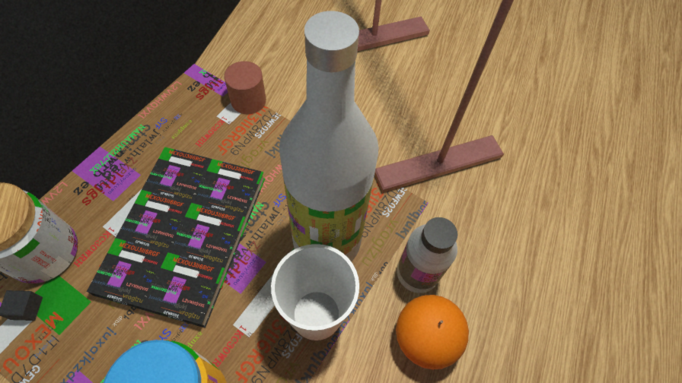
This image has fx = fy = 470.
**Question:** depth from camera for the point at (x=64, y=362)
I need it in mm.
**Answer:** Roughly 450 mm.

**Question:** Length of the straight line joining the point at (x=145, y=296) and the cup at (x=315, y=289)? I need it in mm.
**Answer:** Roughly 170 mm.

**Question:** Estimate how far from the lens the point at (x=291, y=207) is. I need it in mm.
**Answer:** Roughly 403 mm.

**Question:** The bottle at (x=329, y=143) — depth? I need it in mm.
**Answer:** Roughly 313 mm.

